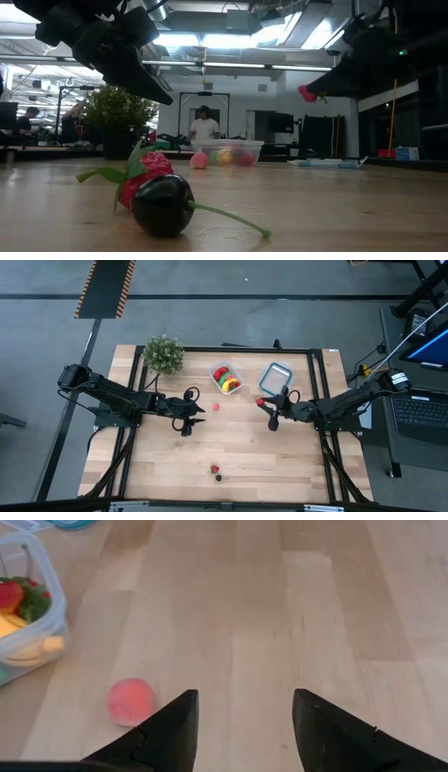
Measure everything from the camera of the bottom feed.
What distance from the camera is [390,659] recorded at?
240 millimetres

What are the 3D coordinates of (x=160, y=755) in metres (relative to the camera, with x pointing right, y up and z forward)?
(-0.013, -0.022, 0.062)

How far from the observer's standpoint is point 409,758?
6.1 cm

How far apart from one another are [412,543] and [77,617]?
1.110 feet

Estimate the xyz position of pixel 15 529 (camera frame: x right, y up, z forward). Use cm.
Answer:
(-23.8, 13.4, 34.8)

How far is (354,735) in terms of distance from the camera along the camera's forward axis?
0.233 feet

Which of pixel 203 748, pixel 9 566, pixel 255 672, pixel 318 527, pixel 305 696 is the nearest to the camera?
pixel 305 696

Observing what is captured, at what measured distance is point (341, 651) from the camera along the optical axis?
0.805 ft

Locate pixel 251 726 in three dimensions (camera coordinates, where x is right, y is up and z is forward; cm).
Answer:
(1.9, -5.6, 21.1)

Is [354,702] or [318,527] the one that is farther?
[318,527]

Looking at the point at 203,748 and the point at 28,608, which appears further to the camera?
the point at 28,608

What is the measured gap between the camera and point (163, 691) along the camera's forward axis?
0.747ft

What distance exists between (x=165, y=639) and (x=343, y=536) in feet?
0.720

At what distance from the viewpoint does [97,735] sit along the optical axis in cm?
20.9

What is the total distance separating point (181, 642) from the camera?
253 mm

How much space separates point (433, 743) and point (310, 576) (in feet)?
0.555

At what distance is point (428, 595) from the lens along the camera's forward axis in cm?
27.9

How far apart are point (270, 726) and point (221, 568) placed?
0.543ft

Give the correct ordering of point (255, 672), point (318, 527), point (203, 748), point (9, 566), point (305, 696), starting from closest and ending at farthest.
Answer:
point (305, 696)
point (203, 748)
point (255, 672)
point (9, 566)
point (318, 527)

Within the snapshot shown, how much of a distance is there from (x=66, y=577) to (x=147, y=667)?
0.463 feet

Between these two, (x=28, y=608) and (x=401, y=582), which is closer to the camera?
(x=28, y=608)

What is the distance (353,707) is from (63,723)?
0.675ft

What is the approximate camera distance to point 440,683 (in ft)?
0.748
